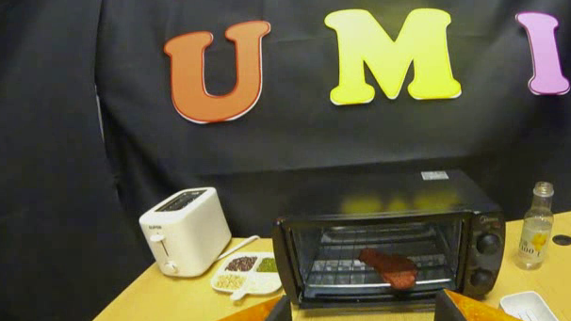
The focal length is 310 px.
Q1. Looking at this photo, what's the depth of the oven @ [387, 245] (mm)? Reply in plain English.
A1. The range from the camera to the oven @ [387, 245] is 512 millimeters.

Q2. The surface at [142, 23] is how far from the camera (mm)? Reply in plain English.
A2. From where the picture was taken, the surface at [142, 23] is about 752 millimeters away.

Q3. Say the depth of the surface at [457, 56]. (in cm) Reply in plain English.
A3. Along the camera's viewing axis, the surface at [457, 56] is 62.1 centimeters out.

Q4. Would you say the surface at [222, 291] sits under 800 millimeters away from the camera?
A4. Yep.

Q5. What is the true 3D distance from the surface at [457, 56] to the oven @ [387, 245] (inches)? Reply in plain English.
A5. Between the surface at [457, 56] and the oven @ [387, 245], the distance is 21.6 inches.

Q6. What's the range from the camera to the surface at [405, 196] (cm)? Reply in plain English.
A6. Along the camera's viewing axis, the surface at [405, 196] is 41.2 centimeters out.

